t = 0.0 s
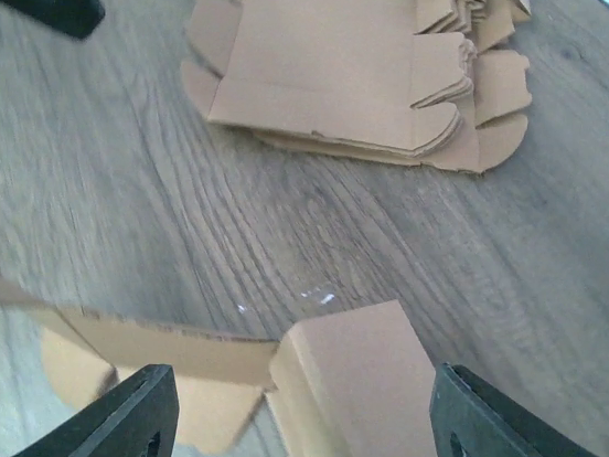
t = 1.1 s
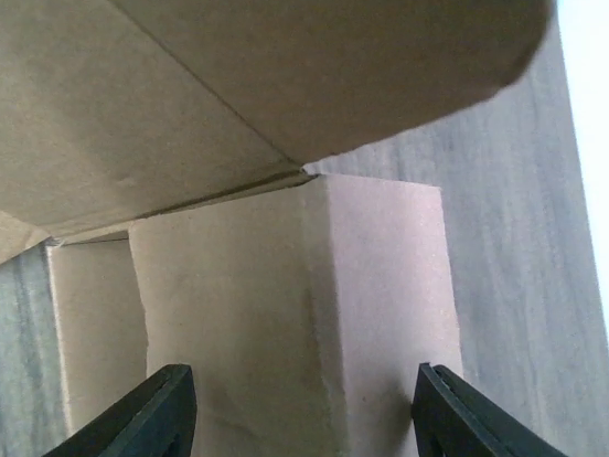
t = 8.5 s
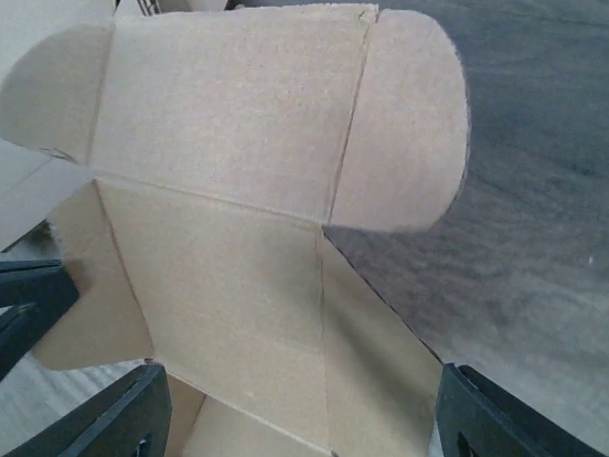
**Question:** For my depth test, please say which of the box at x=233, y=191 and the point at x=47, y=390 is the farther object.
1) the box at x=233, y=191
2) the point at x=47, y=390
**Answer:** 2

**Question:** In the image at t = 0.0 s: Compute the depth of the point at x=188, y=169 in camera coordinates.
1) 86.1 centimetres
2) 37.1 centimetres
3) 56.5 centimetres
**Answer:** 2

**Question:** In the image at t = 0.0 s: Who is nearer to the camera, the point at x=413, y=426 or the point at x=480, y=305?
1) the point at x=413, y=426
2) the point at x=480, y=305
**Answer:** 1

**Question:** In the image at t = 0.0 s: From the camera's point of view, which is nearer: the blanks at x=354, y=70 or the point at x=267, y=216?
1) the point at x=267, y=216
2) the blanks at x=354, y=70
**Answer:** 1

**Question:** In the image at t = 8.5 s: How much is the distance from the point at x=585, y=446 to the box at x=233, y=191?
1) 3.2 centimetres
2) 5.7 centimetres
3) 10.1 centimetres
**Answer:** 3

